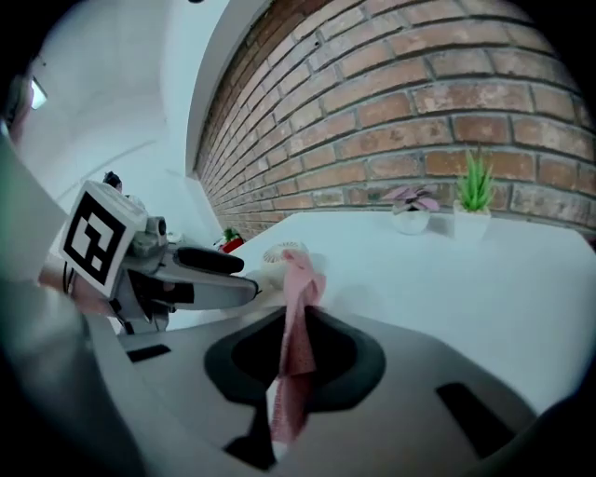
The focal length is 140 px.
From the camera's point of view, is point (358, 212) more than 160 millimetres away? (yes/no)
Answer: Yes
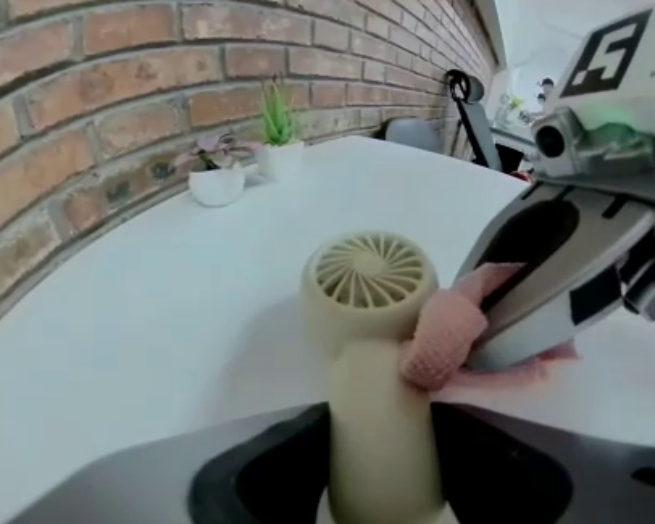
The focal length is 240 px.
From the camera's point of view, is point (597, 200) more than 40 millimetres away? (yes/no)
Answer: Yes
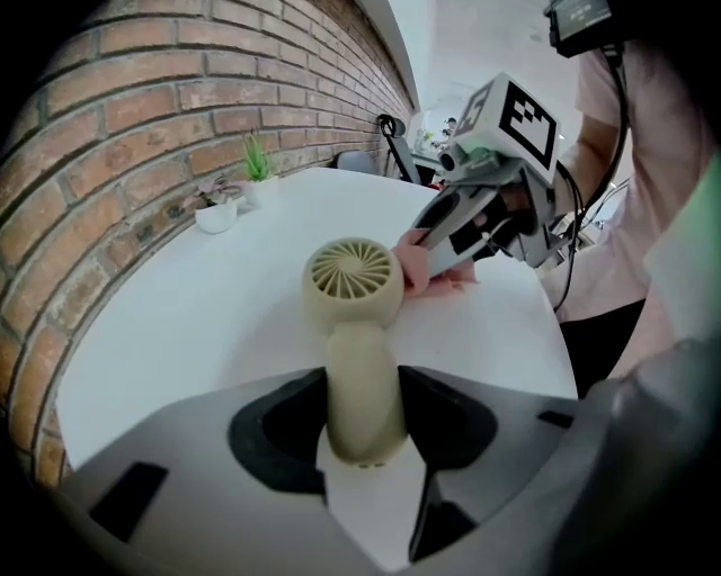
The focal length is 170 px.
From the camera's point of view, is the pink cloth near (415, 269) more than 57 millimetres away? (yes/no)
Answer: Yes
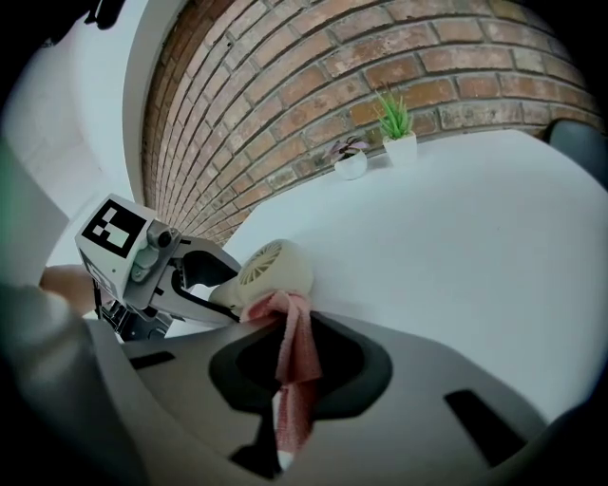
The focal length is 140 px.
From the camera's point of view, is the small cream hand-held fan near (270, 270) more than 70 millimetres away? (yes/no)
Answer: Yes
